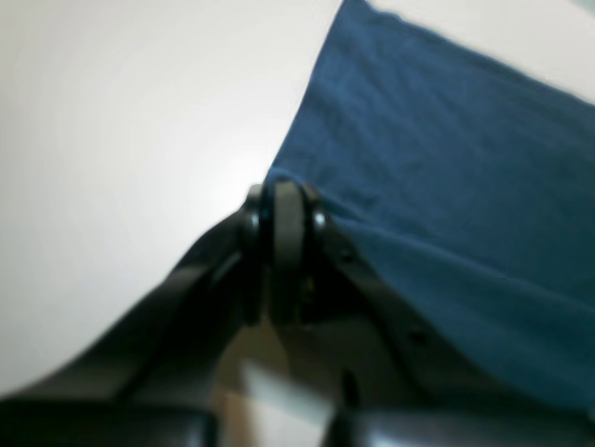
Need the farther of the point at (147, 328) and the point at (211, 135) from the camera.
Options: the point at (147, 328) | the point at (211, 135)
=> the point at (211, 135)
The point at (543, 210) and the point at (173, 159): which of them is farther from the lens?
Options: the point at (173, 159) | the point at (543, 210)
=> the point at (543, 210)
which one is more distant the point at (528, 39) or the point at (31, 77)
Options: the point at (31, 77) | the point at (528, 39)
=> the point at (528, 39)
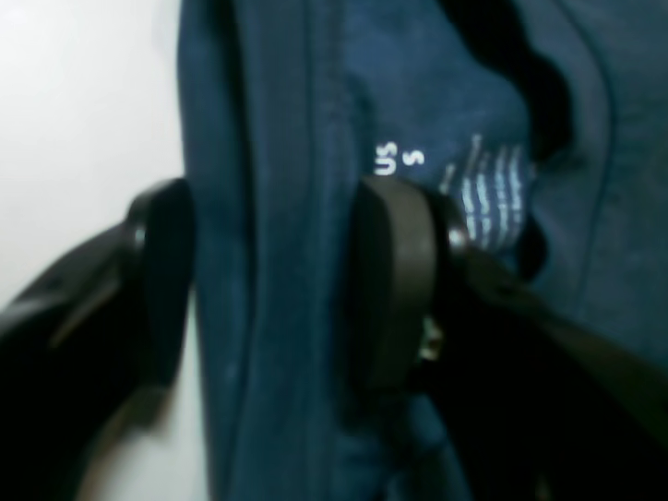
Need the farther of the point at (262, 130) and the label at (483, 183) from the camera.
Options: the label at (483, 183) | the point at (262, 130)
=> the label at (483, 183)
